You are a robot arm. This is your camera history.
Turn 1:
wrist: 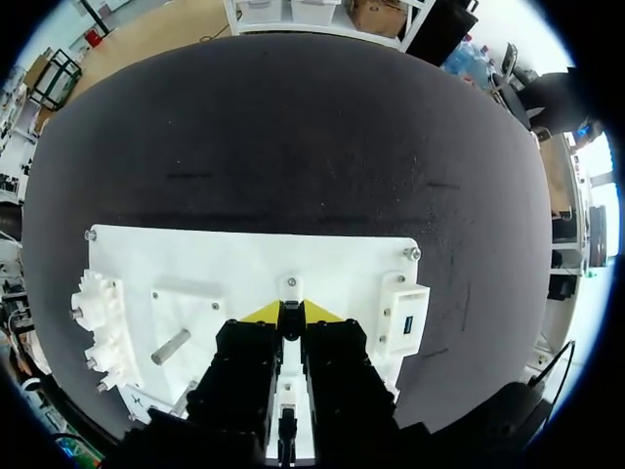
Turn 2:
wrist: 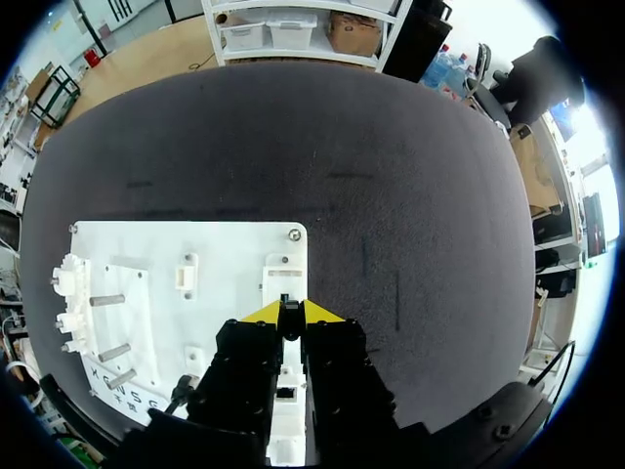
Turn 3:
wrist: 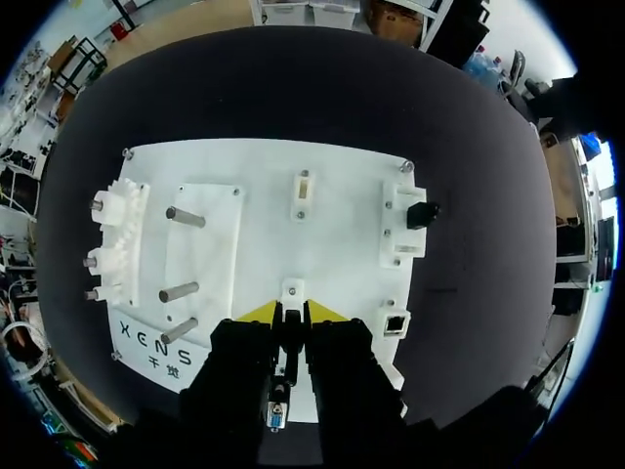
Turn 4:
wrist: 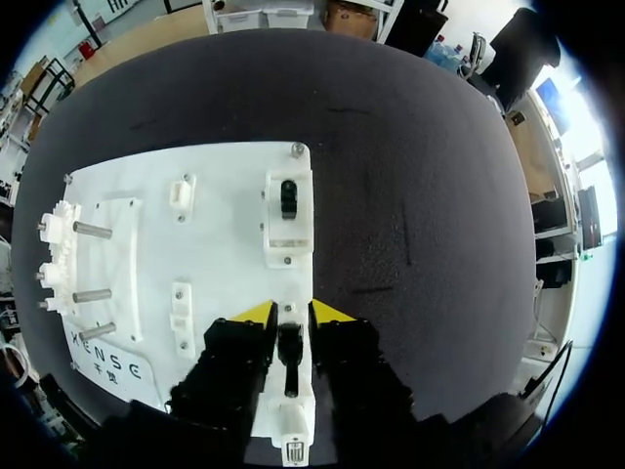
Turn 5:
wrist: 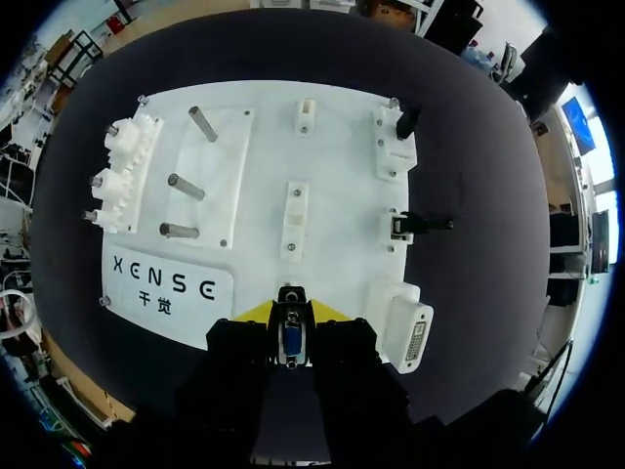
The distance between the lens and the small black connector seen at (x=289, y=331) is 9.0 cm.
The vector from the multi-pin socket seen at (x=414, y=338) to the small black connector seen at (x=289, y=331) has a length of 7.2 cm.
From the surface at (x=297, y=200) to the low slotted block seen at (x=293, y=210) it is 0.8 cm.
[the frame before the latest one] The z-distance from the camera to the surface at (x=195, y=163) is 14.1 cm.
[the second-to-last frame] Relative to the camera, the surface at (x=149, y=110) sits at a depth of 15.1 cm.
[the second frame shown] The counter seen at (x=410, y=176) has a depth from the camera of 18.5 cm.
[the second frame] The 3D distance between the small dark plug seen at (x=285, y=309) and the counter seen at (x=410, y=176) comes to 17.4 cm.
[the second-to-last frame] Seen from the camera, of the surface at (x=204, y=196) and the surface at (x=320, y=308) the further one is the surface at (x=204, y=196).
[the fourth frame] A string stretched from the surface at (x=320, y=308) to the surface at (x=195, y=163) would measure 13.6 cm.
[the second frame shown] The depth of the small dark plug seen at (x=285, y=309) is 10.3 cm.
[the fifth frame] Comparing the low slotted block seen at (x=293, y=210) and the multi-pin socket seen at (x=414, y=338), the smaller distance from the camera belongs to the multi-pin socket.
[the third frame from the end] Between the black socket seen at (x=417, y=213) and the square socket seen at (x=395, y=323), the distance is 7.9 cm.
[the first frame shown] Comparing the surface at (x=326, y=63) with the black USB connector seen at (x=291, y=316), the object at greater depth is the surface at (x=326, y=63).
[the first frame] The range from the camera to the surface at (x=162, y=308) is 11.8 cm.
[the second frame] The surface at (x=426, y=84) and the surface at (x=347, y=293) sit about 173.9 cm from each other.
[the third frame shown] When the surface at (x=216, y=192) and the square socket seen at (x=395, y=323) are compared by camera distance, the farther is the surface at (x=216, y=192).
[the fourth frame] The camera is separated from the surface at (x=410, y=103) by 18.5 cm.
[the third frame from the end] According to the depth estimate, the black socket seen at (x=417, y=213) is 11.4 cm from the camera.
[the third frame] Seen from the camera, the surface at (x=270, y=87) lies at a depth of 17.2 cm.
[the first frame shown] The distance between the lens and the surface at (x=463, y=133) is 15.4 cm.
